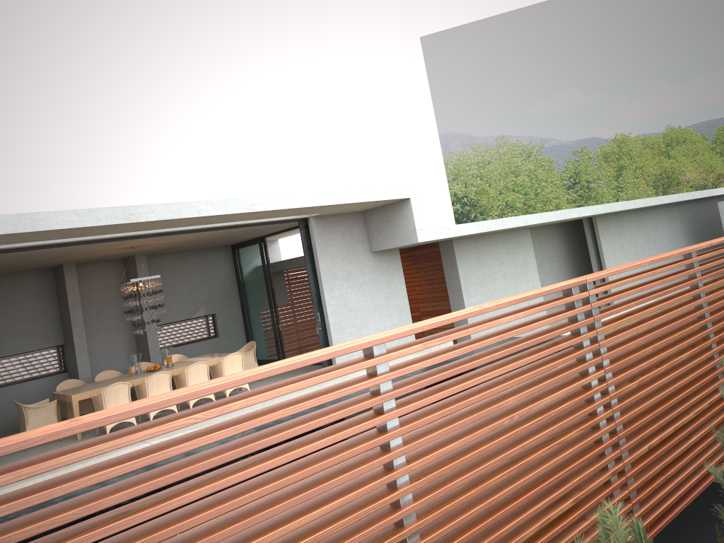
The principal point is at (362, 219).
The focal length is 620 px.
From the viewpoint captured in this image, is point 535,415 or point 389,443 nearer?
point 389,443

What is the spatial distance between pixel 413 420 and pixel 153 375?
8998mm

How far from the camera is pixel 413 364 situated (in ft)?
9.89

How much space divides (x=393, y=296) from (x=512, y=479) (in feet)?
34.5

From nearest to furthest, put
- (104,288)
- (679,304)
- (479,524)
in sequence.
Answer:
1. (479,524)
2. (679,304)
3. (104,288)

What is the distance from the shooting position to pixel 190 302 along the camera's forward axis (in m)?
15.9

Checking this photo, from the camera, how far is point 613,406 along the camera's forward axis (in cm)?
409

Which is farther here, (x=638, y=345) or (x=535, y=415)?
(x=638, y=345)

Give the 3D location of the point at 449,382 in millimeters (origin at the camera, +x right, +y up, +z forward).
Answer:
(458, -859, 3276)

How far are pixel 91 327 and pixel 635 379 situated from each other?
12888mm

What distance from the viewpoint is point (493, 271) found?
642 inches

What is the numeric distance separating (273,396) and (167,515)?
56 cm

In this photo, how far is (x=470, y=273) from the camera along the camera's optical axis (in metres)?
15.7

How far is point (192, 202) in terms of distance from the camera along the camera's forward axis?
31.4 feet

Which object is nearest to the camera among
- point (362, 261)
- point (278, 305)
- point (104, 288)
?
point (362, 261)

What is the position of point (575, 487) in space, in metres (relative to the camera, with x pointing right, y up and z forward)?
(1.29, -1.62, 3.77)

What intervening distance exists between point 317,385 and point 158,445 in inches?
390

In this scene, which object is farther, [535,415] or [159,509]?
[535,415]

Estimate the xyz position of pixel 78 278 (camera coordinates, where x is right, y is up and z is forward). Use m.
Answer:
(-6.48, -1.35, 14.31)

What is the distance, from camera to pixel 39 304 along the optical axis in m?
13.7

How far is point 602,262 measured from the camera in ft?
65.8

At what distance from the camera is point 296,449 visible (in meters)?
2.53

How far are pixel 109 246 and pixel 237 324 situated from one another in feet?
18.7
